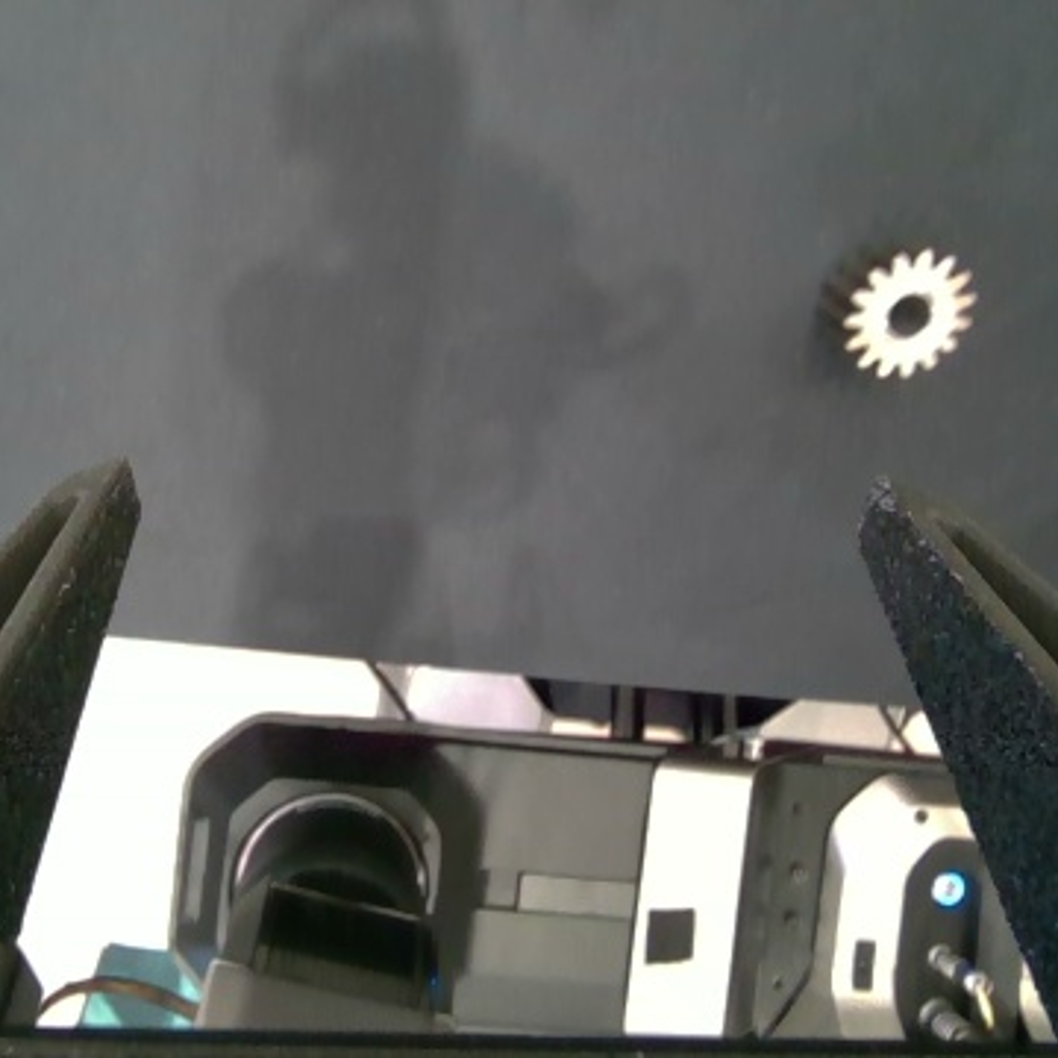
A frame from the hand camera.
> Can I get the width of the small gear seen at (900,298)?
Around 0.043 m, I'd say.
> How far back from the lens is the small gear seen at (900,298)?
The camera is 0.321 m from the small gear seen at (900,298).
